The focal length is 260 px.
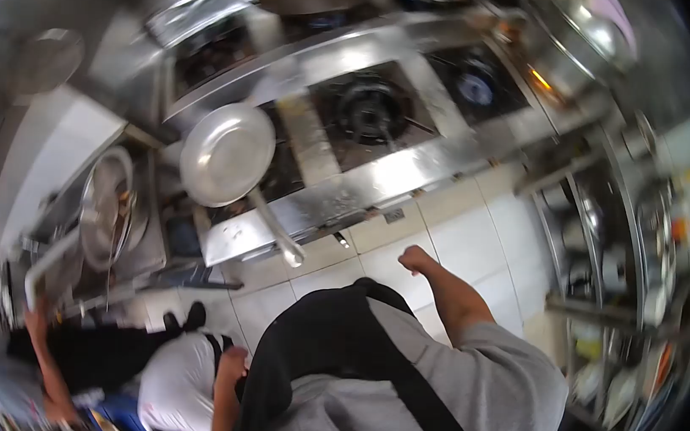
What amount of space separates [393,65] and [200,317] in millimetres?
1689

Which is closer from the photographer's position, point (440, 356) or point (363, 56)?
point (440, 356)

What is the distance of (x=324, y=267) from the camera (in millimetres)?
1416

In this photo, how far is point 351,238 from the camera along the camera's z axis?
1404 mm

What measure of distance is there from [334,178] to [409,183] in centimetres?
19.9

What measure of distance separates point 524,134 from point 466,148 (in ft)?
0.96

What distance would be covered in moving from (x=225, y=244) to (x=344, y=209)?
0.35 m

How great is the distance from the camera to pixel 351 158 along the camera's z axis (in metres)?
0.66

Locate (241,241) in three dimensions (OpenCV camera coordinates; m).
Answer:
(-0.285, 0.073, 0.673)

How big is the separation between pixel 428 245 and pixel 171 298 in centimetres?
168.5

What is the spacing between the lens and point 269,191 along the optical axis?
68.4 centimetres

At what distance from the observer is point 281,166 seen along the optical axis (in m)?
0.69

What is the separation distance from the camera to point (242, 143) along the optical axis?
0.71 meters

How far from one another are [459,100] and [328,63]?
44.2 centimetres

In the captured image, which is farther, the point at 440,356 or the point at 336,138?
the point at 336,138

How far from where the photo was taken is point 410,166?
67.6 cm

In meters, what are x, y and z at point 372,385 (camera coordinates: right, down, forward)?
(0.026, 0.153, 0.196)

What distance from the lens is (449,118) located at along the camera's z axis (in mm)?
670

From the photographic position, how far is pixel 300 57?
0.76 m

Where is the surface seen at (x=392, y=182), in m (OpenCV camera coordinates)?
(0.126, -0.086, 0.678)
